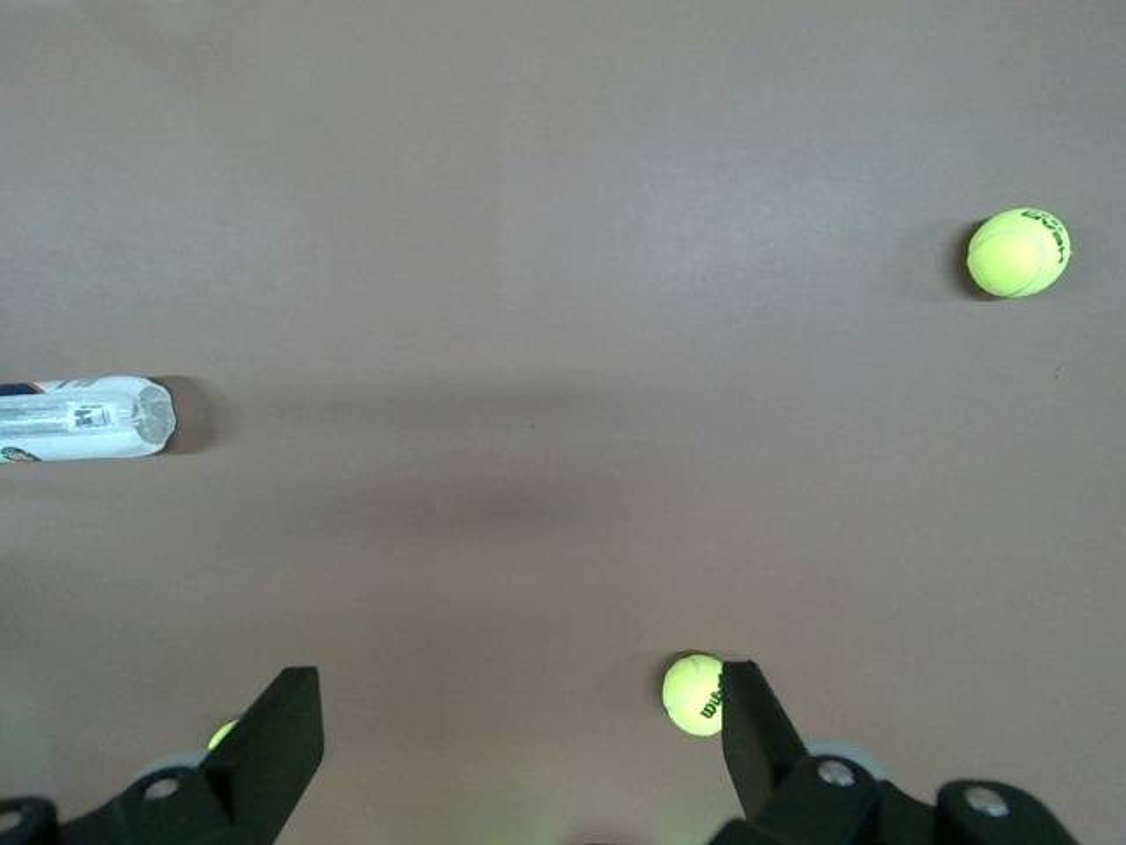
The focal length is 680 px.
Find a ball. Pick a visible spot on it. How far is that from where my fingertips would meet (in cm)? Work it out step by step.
Where the fingertips would meet: at (522, 673), depth ≈ 16.4 cm
Ball: at (1023, 247), depth ≈ 50.5 cm
Ahead = object depth - fingertip depth = 50.5 - 16.4 = 34.1 cm
Right of the fingertips ≈ 35.2 cm
Down from the fingertips ≈ -19.3 cm
Total distance = sqrt(ahead^2 + right^2 + down^2) = sqrt(34.1^2 + 35.2^2 + (-19.3)^2) = 52.7 cm
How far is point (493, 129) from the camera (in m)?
0.575
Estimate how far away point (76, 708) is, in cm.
73.4
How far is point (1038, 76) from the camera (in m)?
0.526
